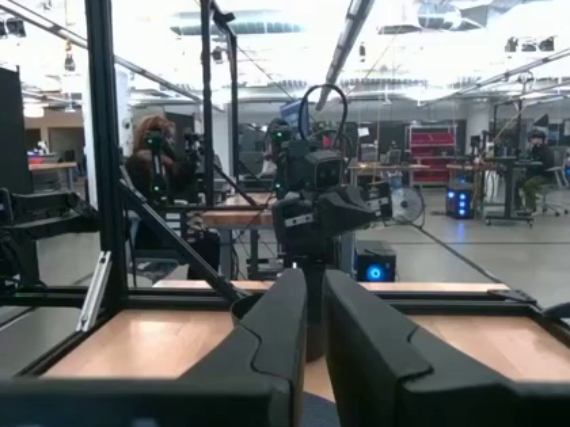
**Question:** Compute the depth of the point at <304, 210> in camera coordinates.
**Answer:** From the viewpoint of this photo, the point at <304, 210> is 597 mm away.

**Question:** depth of the point at <539, 134> relative to the point at <23, 411>, how much more
**Answer:** Subtracting the depth of the point at <23, 411> from that of the point at <539, 134> gives 5473 mm.

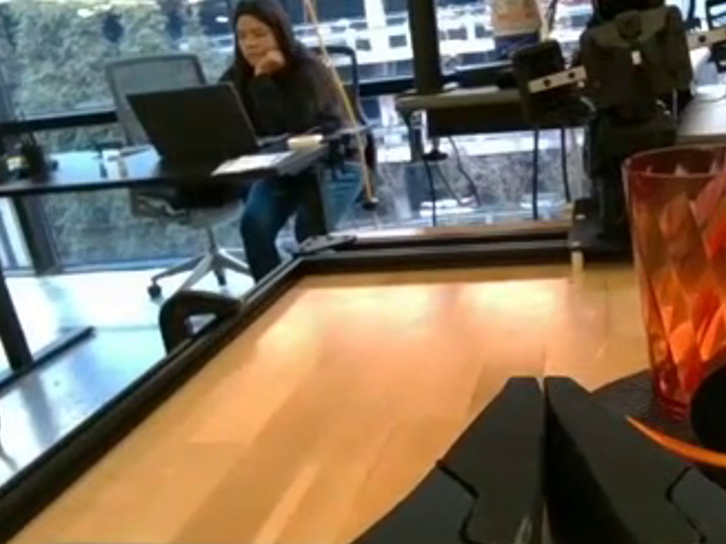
**Question:** Compute the depth of the point at <5, 34> in camera coordinates.
**Answer:** From the viewpoint of this photo, the point at <5, 34> is 3451 mm away.

**Question:** depth of the point at <163, 160> relative to the point at <23, 498>, how much more
**Answer:** Subtracting the depth of the point at <23, 498> from that of the point at <163, 160> gives 1712 mm.

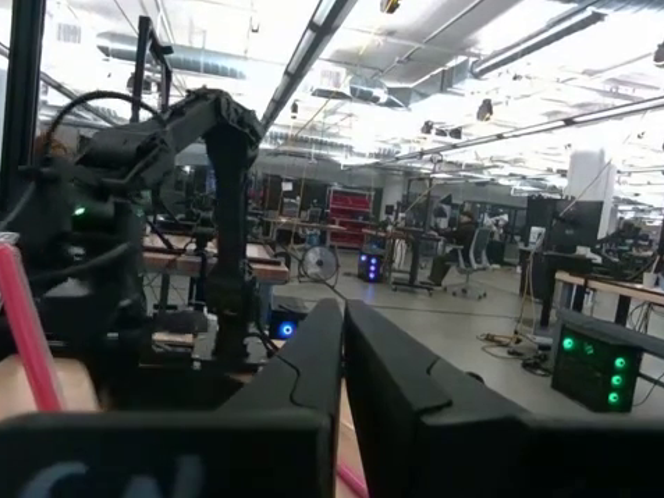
**Question:** Compute the depth of the point at <315, 134> in camera coordinates.
**Answer:** From the viewpoint of this photo, the point at <315, 134> is 5770 mm away.

